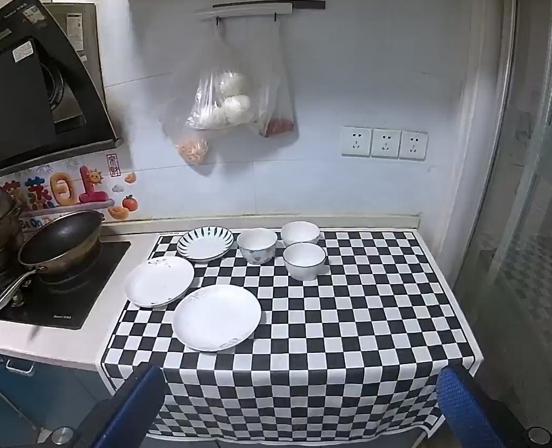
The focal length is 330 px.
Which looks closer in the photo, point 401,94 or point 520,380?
point 520,380

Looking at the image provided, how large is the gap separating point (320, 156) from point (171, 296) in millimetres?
583

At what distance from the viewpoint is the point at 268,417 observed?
0.690m

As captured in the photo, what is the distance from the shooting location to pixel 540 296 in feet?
1.808

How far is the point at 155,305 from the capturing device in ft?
2.570

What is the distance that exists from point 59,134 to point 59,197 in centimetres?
31.8

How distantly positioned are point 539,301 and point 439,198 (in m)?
0.499

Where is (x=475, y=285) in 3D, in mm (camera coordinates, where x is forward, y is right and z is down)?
(842, 592, 168)

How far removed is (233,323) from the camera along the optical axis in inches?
28.75

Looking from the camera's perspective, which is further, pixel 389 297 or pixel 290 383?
pixel 389 297

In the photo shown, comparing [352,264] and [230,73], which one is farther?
[352,264]

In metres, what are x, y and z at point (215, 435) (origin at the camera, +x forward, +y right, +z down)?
(0.760, -0.178, 0.571)

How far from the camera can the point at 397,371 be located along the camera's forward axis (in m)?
0.609

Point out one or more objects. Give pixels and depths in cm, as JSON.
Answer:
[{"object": "patterned bowl", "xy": [257, 246], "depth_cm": 94.4}, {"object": "black-and-white chequered cloth", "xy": [346, 336], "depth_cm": 69.1}, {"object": "dark-rimmed bowl", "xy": [304, 261], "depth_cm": 86.0}, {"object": "large white round plate", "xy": [217, 317], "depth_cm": 75.1}]

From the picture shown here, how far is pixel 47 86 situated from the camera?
2.228ft

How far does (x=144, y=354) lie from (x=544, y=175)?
984 mm

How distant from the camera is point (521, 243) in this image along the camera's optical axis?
2.079 ft

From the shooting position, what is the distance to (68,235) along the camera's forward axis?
970mm
